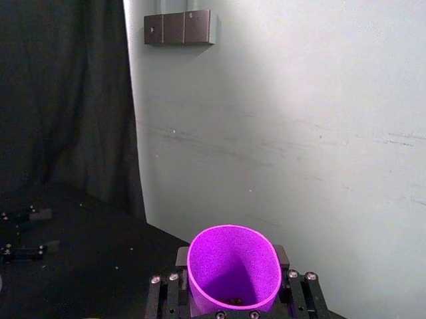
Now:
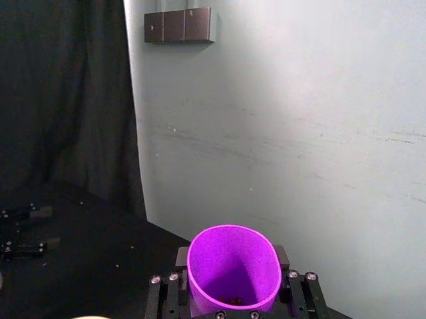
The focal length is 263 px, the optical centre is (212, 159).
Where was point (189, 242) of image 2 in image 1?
[188, 242]
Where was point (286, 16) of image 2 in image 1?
[285, 19]
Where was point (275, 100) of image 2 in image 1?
[274, 102]
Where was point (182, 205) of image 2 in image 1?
[181, 207]
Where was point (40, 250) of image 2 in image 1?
[40, 252]
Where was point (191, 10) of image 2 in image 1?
[190, 13]
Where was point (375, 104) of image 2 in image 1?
[373, 106]
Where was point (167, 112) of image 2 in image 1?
[166, 114]
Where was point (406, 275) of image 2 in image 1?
[405, 277]
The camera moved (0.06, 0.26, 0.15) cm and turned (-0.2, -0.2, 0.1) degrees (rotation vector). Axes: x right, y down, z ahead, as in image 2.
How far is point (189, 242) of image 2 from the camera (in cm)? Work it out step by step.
Same point in image 1: (188, 242)
Lens distortion: small
Without the rotation = (188, 242) rotated by (0.2, 0.2, -0.1) degrees = (189, 241)
Disparity in y = 241 - 242 = -1 px, too small to triangulate
Depth by eye ≈ 60.4 cm
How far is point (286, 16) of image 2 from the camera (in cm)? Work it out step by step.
Same point in image 1: (285, 19)
Lens distortion: small
Without the rotation = (285, 19) rotated by (0.2, 0.2, -0.1) degrees = (286, 18)
Disparity in y = 18 - 16 = 2 px, too small to triangulate
Depth by eye ≈ 66.4 cm
